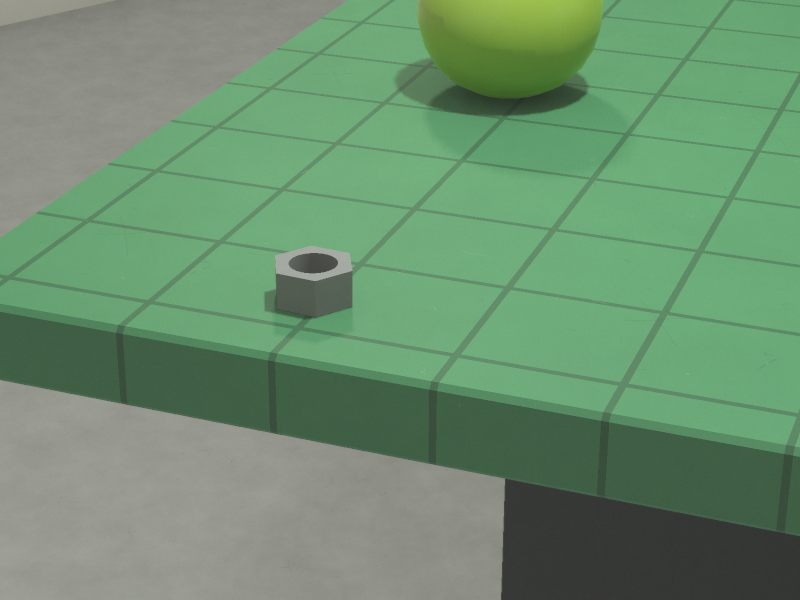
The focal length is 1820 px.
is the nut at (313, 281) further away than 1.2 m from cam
No.
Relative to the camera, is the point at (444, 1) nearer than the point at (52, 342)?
No.
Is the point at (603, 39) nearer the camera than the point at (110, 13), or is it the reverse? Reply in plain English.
Of the point at (603, 39) and the point at (110, 13), the one in front from the camera's view is the point at (603, 39).
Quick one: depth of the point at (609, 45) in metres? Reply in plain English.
The point at (609, 45) is at a depth of 0.887 m.
